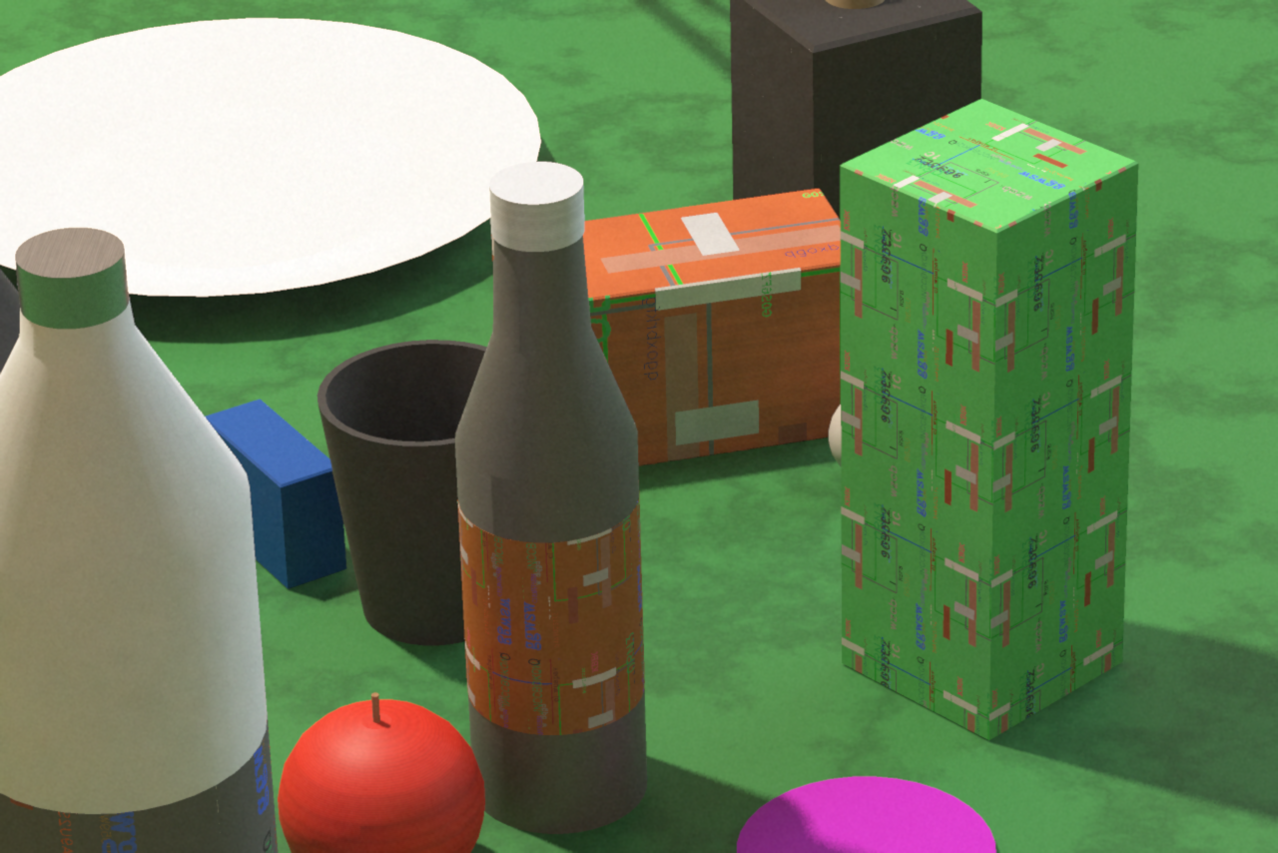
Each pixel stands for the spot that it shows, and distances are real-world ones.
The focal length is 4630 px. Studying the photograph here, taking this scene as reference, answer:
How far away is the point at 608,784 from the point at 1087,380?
213 millimetres

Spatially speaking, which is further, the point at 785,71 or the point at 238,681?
the point at 785,71

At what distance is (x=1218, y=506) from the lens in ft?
5.71

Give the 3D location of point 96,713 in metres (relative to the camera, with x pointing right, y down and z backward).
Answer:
(-0.151, 0.080, -1.291)

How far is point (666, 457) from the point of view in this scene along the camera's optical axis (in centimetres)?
177.7

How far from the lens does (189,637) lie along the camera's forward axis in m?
1.29

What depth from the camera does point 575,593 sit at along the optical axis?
1518mm

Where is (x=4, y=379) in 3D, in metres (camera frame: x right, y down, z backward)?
(-0.176, -0.013, -1.281)

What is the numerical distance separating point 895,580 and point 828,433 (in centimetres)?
18.7

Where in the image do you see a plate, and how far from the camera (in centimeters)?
(257, 150), 201.3 centimeters

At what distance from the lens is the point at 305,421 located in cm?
181.4

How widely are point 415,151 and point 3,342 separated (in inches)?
26.04

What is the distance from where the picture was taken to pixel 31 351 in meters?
1.27

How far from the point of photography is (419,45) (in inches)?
81.25

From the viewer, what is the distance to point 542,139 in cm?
202.5

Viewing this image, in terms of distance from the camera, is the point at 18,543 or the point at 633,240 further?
the point at 633,240

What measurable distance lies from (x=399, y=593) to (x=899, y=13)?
359 millimetres

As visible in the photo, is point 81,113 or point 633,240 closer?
point 633,240
